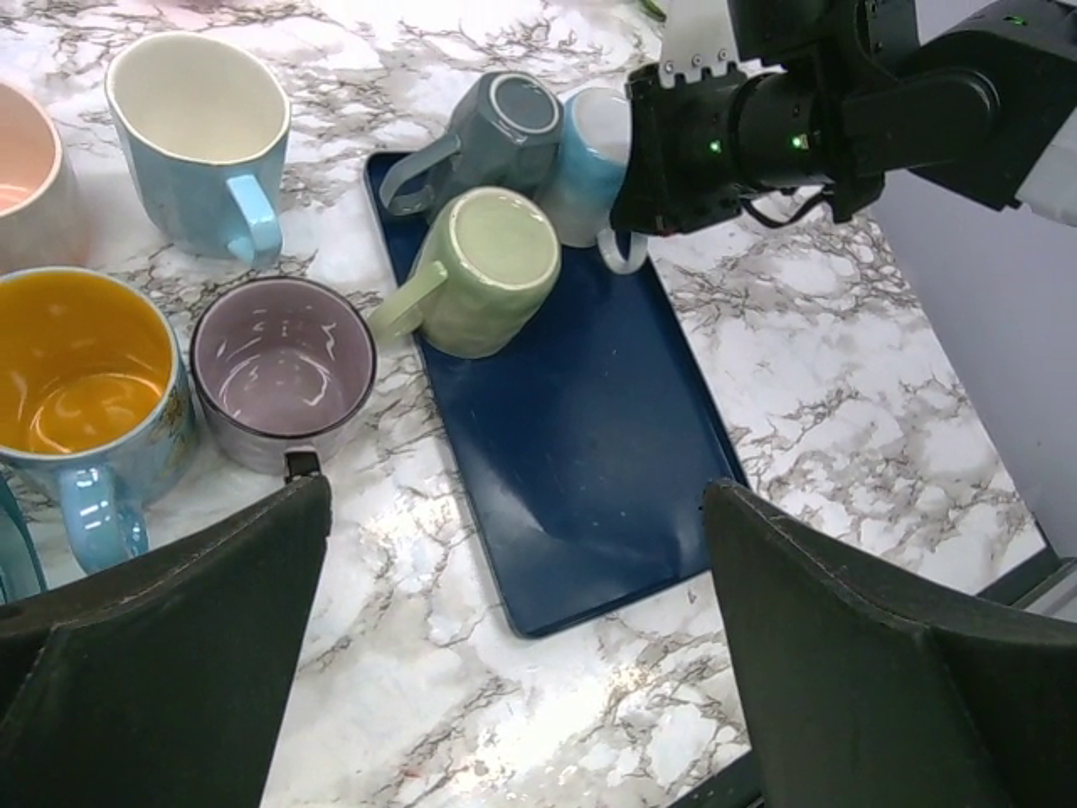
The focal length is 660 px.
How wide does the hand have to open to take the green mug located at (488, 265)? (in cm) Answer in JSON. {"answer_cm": 7.9}
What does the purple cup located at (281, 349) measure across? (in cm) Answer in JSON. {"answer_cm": 8.7}
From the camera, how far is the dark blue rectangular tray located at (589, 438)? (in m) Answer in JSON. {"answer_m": 0.482}
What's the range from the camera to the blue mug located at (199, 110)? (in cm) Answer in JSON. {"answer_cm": 35.4}
